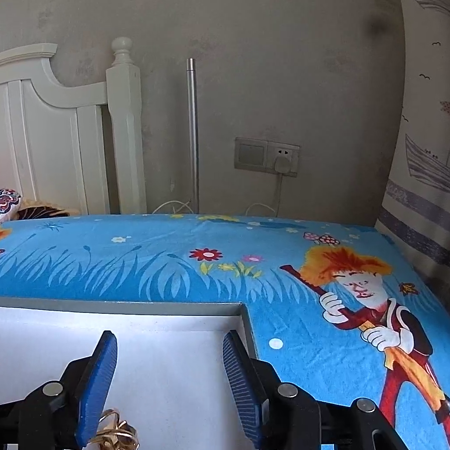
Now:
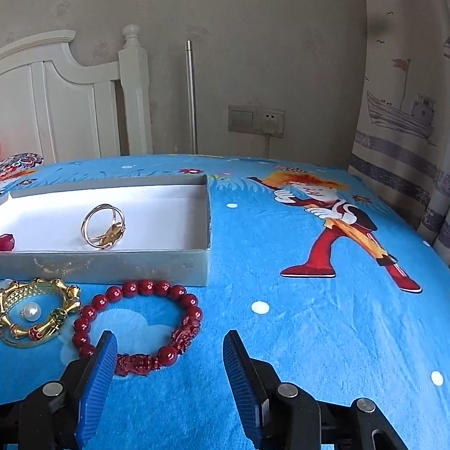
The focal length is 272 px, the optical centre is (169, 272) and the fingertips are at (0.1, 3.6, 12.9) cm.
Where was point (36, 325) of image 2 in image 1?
out of view
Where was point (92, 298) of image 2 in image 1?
out of view
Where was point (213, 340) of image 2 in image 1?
out of view
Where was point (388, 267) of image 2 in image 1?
[445, 422]
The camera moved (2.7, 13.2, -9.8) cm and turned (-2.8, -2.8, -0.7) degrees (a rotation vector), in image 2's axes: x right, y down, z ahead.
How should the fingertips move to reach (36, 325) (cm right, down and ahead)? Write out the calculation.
Same point in image 1: out of view, so can't triangulate
Estimated depth ≈ 15.9 cm
Right of the camera ≈ -8.6 cm
Down from the camera ≈ 3.5 cm
From the fingertips = (right, down, depth) - fingertips = (-8.6, 3.5, 15.9) - (0.1, 3.6, 12.9) = (-8.7, -0.1, 3.0) cm
Between the fingers? no
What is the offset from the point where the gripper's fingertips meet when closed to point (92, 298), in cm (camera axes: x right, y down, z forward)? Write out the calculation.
Same point in image 1: out of view, so can't triangulate
Estimated depth ≈ 18.3 cm
Right of the camera = (x - centre x) × depth / focal length = (92 - 169) × 18.3 / 272 = -5.2 cm
Down from the camera = (y - centre y) × depth / focal length = (298 - 272) × 18.3 / 272 = 1.7 cm
From the fingertips = (right, down, depth) - fingertips = (-5.2, 1.7, 18.3) - (0.1, 3.6, 12.9) = (-5.3, -1.9, 5.4) cm
Between the fingers? no
